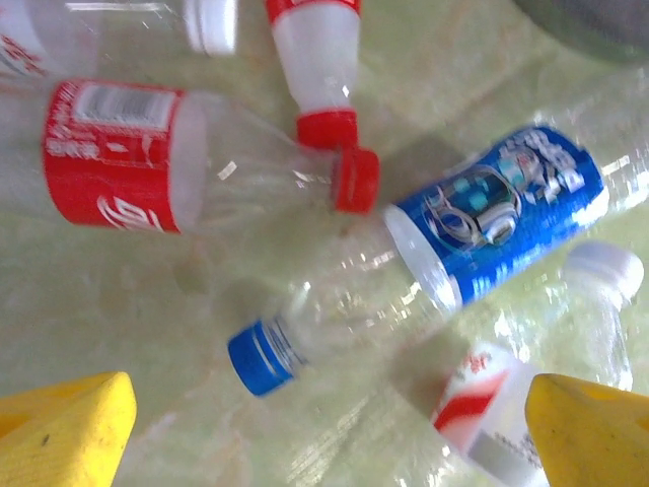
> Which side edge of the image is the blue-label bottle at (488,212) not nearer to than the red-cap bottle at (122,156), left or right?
Left
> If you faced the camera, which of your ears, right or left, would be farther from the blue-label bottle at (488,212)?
Right
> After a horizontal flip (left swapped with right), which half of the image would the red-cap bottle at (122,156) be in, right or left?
Right
